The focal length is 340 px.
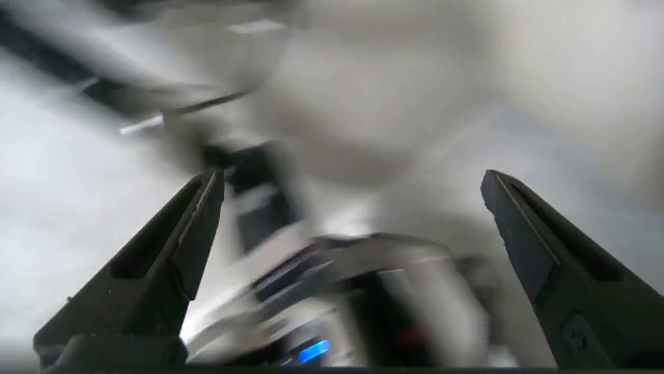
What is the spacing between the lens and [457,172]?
2.938ft

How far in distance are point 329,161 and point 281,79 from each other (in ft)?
0.926

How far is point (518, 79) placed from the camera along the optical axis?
707mm

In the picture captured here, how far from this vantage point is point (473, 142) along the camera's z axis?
90.1 centimetres

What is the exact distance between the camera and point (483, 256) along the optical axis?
78.1 cm

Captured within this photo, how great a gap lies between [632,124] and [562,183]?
12.06 inches

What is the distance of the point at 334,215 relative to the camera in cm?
104.1

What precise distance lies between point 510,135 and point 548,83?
268mm

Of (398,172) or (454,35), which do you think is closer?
(454,35)

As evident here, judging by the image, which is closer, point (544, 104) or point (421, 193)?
point (544, 104)

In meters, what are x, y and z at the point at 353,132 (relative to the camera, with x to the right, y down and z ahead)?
(0.058, -0.139, 0.862)

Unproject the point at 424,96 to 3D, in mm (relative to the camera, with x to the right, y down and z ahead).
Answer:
(233, -226, 838)

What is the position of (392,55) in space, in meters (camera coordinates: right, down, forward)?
(0.133, -0.282, 0.725)

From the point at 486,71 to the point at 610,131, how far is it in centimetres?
36.9

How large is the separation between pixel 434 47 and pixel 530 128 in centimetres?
32.5

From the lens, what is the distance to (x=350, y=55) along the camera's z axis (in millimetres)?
698

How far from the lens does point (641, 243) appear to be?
637 millimetres

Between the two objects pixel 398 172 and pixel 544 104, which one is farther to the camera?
pixel 398 172

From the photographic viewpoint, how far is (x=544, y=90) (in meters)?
0.633

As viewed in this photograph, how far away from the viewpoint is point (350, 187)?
39.87 inches

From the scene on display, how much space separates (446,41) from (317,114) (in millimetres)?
324
